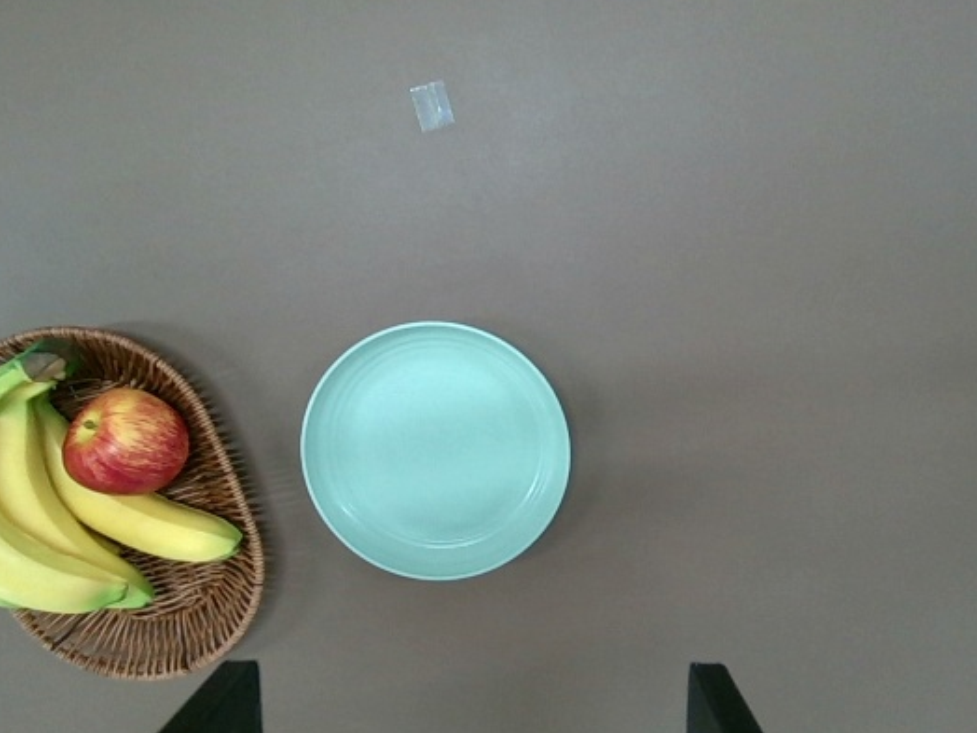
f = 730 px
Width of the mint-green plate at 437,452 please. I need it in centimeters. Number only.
19.9

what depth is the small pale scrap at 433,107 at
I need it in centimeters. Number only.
50.3

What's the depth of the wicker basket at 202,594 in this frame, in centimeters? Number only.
56.7

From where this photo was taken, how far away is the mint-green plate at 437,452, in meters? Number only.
0.552

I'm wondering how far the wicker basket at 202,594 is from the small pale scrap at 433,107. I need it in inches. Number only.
16.1

